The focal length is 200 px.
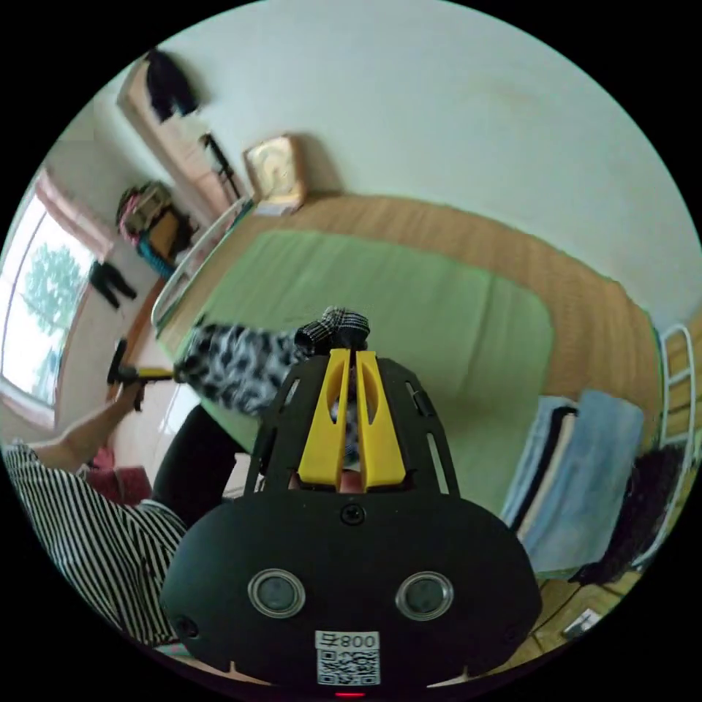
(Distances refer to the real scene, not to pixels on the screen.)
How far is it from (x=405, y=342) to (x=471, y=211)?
0.58 m

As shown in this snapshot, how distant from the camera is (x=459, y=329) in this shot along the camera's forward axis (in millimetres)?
388

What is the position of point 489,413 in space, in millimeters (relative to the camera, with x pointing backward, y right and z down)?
(-330, 255, 104)

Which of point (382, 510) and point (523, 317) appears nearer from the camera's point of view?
point (382, 510)

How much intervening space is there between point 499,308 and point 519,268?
179 millimetres

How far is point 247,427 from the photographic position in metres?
0.42

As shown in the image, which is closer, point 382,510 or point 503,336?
point 382,510

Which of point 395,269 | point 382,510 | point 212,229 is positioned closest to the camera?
point 382,510

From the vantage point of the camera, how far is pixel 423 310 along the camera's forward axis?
422 millimetres

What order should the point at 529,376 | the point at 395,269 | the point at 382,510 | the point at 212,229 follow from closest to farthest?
the point at 382,510 < the point at 529,376 < the point at 395,269 < the point at 212,229

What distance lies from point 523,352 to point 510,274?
0.710 ft

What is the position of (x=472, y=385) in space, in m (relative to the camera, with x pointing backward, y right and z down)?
(-0.354, 0.226, 0.053)

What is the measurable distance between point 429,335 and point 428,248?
270 millimetres

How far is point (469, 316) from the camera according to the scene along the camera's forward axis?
393 millimetres

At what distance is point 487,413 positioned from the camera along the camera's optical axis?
0.33 m

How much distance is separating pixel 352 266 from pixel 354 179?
0.50 metres

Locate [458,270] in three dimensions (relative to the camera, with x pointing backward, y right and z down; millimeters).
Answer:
(-441, 257, -213)

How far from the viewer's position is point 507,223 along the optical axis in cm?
49.5

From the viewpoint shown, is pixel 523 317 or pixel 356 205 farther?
pixel 356 205

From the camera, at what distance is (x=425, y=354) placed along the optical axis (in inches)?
15.40

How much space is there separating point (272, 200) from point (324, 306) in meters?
0.79

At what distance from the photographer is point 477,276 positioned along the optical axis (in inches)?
16.72

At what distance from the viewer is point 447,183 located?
1.636 feet
